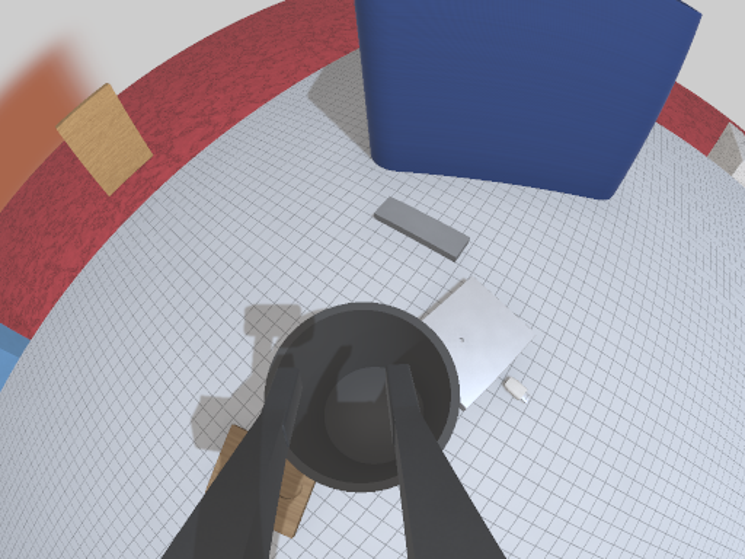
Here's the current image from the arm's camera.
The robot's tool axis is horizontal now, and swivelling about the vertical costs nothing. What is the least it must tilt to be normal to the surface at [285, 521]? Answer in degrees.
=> 90
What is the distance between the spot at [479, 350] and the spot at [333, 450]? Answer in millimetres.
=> 142
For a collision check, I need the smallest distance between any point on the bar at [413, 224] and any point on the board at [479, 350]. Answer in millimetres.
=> 27
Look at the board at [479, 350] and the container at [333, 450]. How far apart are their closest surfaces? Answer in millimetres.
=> 8
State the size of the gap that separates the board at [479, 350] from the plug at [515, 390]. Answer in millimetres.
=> 8
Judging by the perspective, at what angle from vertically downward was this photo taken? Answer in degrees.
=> 29
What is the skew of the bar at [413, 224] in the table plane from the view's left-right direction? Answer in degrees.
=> 37
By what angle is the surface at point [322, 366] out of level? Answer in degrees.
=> 87
